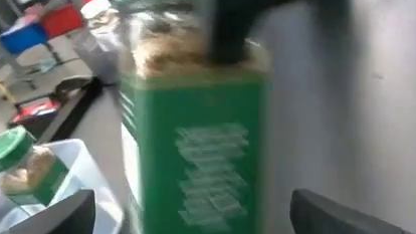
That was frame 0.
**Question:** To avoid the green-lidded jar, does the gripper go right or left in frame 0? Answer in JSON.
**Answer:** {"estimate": "right"}

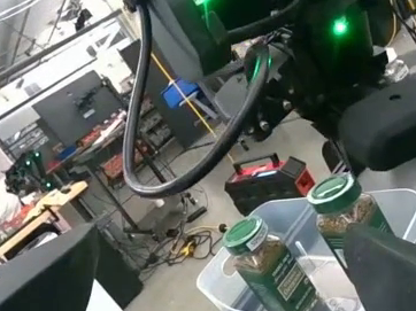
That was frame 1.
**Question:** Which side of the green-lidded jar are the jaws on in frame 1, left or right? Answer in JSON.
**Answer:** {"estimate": "left"}

